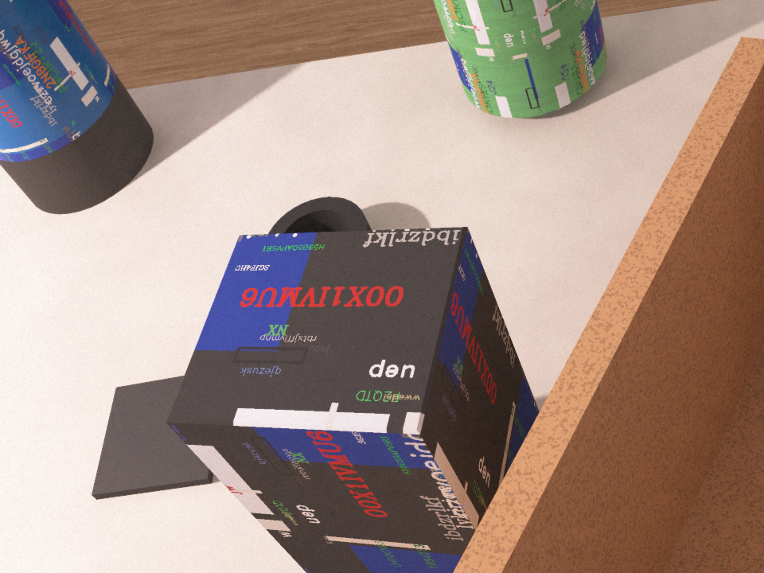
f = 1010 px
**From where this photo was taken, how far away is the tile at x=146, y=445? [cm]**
Roughly 40.9 cm.

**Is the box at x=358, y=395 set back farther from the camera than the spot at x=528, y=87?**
nope

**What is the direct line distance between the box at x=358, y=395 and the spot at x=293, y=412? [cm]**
It's about 1.7 cm.

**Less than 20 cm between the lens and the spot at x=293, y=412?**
nope

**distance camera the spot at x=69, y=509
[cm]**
Maybe 40.7 cm.

